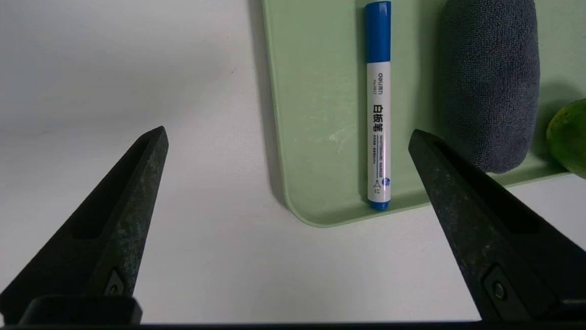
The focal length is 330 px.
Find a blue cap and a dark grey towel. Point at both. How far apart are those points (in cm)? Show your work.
Blue cap: at (376, 9), depth ≈ 20.7 cm
Dark grey towel: at (488, 62), depth ≈ 20.3 cm
Gap across the image ≈ 7.8 cm
Depth gap = 20.7 − 20.3 = 0.4 cm
Total distance = √(gap across the image² + depth gap²) = √(7.8² + 0.4²) = 7.8 cm
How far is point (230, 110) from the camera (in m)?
0.217
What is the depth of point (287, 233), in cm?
24.5
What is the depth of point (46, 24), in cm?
18.6
